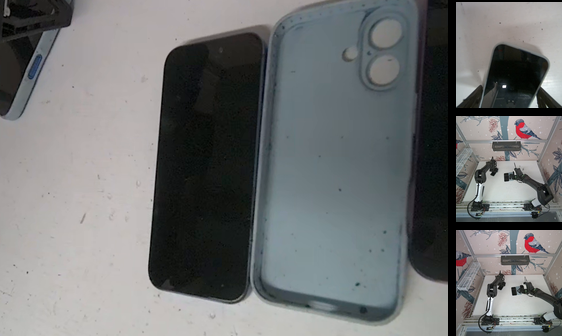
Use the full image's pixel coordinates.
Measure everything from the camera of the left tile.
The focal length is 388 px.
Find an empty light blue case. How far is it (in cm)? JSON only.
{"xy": [331, 162], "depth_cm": 20.3}
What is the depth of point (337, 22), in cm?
20.8
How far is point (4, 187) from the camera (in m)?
0.35
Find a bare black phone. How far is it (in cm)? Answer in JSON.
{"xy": [204, 168], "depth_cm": 23.4}
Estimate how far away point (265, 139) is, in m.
0.22
